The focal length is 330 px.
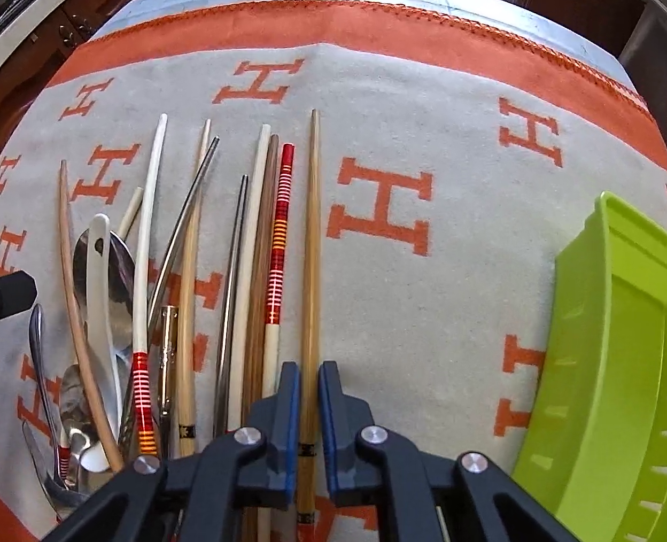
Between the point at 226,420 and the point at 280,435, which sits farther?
the point at 226,420

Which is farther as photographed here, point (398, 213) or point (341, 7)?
point (341, 7)

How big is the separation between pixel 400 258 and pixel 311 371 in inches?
2.41

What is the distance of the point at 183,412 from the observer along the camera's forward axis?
117 millimetres

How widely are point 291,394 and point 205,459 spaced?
0.124 ft

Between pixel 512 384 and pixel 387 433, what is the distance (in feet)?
0.26

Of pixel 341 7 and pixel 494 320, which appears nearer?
pixel 494 320

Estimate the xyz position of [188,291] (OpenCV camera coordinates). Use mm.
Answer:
(-64, 9, 135)

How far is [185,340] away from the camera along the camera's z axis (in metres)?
0.13

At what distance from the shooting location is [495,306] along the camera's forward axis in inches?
5.26

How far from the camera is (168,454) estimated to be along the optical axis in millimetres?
113

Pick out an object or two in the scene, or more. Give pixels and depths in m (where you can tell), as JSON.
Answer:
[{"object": "pale bamboo chopstick", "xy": [312, 239], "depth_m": 0.144}, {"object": "green tray", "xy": [628, 345]}, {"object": "cloth", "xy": [413, 319], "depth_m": 0.133}]

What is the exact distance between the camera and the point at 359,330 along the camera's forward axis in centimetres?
13.2

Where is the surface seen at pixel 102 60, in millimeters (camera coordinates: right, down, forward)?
(-228, -222, 218)

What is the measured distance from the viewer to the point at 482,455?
0.07 meters

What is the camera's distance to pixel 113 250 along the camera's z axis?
4.75 inches

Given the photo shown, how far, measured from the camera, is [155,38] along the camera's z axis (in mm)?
217

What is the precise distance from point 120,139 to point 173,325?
14.3cm
